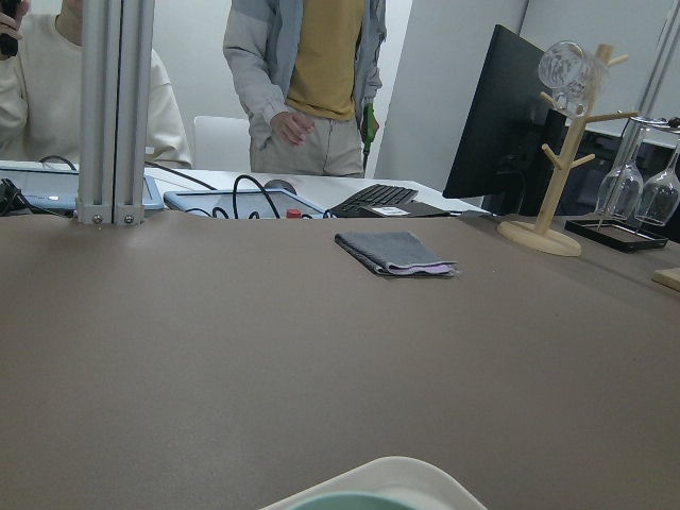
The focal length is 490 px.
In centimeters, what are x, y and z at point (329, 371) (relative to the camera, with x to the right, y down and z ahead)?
(-0.8, 8.7, 37.8)

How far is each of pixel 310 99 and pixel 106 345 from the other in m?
1.236

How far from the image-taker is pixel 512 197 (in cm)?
117.5

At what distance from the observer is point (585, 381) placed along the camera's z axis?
444 millimetres

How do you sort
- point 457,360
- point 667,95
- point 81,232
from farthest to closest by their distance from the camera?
point 667,95, point 81,232, point 457,360

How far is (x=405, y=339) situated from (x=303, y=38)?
1173 millimetres

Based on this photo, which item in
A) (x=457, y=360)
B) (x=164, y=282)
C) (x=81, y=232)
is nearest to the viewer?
(x=457, y=360)

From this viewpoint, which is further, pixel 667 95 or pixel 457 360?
pixel 667 95

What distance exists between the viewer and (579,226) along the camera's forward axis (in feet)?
3.362

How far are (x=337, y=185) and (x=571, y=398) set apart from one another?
114.5 cm

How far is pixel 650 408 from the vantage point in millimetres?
420

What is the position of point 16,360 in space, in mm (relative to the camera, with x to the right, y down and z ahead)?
(-210, 67, 319)

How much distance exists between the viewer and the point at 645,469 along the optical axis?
1.120 feet

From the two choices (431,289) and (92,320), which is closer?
(92,320)

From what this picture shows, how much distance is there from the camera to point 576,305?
62.9 cm

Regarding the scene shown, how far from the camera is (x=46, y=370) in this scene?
0.315m

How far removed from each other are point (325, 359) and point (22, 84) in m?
1.304

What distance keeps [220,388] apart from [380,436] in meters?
0.112

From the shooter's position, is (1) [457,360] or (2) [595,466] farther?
(1) [457,360]

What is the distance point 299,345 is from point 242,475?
0.144m

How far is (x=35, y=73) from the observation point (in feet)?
4.200

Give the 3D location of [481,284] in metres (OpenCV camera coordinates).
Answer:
(0.180, 0.033, 0.630)

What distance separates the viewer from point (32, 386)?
0.300 m
